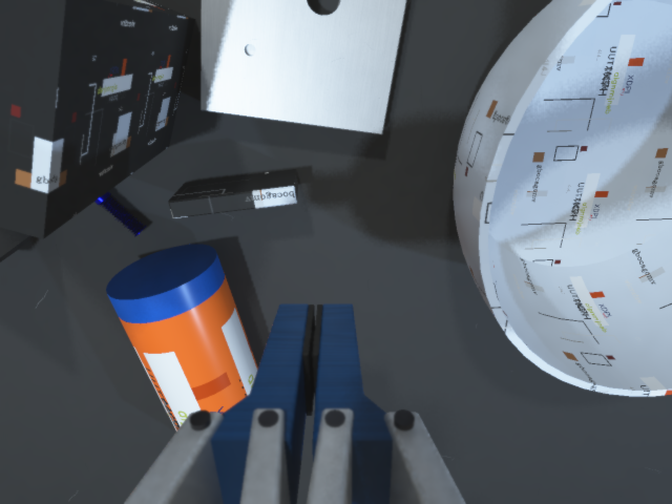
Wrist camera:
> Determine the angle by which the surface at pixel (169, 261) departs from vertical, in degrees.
0 degrees.
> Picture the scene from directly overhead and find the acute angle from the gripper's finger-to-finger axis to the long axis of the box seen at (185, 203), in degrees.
5 degrees.
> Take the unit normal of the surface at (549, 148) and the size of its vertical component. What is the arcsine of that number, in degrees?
90 degrees.
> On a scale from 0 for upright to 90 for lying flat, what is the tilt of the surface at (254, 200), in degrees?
90 degrees.
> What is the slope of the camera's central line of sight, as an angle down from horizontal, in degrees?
64 degrees.
